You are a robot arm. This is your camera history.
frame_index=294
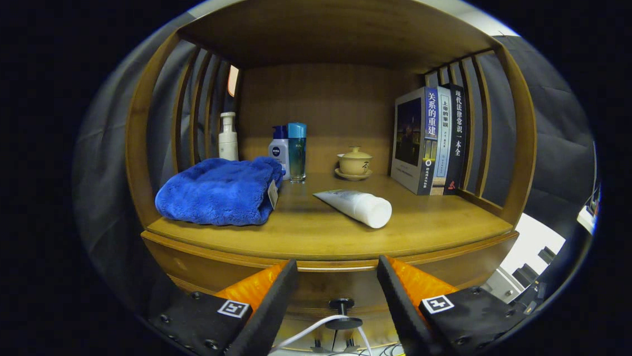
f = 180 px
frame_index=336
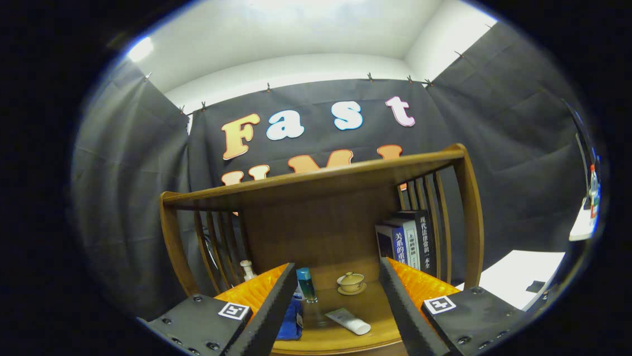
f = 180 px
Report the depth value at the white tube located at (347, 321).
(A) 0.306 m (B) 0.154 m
(A) 0.306 m
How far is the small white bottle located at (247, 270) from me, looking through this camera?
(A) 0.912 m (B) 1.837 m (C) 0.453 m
(C) 0.453 m
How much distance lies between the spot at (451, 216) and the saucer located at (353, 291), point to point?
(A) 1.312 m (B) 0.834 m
(B) 0.834 m
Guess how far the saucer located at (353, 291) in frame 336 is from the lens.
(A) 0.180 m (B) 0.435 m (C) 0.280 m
(B) 0.435 m
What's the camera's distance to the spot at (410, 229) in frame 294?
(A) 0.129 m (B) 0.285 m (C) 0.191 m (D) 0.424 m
(C) 0.191 m
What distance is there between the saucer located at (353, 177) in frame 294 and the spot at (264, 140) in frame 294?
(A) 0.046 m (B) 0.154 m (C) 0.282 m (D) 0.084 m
(C) 0.282 m
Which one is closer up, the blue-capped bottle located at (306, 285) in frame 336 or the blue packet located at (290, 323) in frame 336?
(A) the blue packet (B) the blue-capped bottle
(A) the blue packet
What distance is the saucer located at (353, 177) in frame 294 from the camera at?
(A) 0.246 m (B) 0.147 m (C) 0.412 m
(C) 0.412 m
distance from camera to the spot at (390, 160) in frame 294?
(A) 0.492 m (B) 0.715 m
(A) 0.492 m
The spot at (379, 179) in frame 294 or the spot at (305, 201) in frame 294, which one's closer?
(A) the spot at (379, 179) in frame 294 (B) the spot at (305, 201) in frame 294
(B) the spot at (305, 201) in frame 294
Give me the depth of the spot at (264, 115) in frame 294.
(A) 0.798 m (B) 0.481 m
(B) 0.481 m
